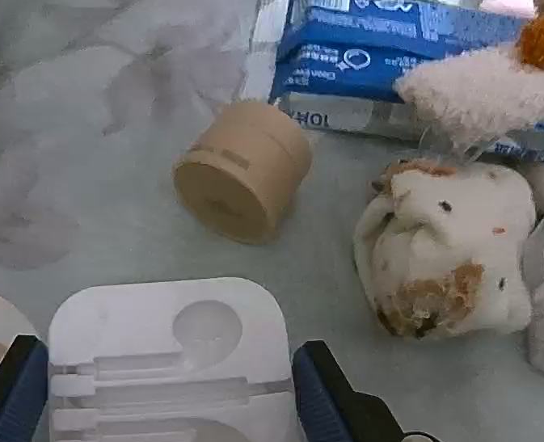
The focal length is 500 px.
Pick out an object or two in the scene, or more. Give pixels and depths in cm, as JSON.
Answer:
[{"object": "tan cylinder", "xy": [245, 181], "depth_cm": 13.4}, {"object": "white wadded cloth", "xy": [447, 246], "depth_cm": 12.6}, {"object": "white square earphone case", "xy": [172, 399], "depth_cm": 10.2}, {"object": "blue tissue pack", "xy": [366, 52], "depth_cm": 17.4}]

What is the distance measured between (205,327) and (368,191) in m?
0.08

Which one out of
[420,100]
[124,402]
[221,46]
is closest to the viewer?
[124,402]

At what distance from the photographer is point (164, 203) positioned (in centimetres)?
15.5

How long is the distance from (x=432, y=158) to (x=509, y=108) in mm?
29

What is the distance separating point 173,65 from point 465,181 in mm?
116

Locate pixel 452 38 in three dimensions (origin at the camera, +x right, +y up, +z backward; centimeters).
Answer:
(7.4, 7.1, -18.1)

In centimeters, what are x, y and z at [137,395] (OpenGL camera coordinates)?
(-2.9, -3.9, -10.2)

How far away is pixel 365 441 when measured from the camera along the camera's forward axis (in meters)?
0.08

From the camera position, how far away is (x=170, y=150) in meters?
0.17

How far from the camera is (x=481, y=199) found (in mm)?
136

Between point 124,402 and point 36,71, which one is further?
point 36,71

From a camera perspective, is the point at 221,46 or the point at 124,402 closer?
the point at 124,402

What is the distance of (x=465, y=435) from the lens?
13.4cm

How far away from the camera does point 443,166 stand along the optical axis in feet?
0.47

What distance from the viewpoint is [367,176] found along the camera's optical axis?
17.4 centimetres

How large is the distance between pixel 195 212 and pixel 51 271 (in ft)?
0.15

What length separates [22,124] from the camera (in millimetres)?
159
